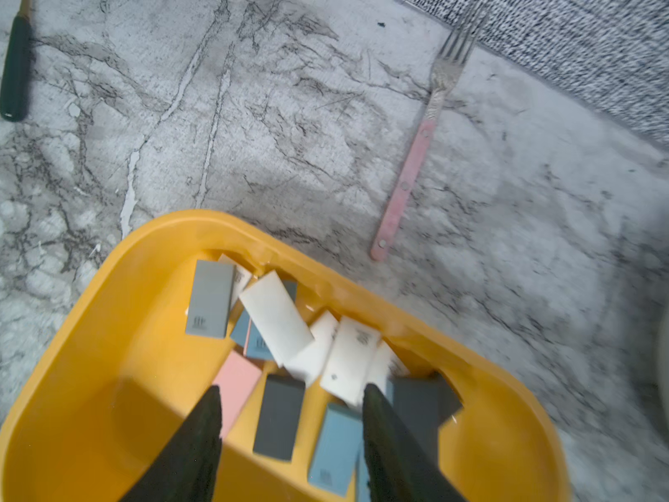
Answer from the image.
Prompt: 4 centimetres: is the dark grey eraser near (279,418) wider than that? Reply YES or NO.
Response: NO

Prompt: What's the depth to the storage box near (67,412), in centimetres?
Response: 15.0 centimetres

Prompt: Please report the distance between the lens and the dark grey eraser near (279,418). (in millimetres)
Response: 172 millimetres

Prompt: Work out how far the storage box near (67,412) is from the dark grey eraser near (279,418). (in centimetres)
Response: 11.4 centimetres

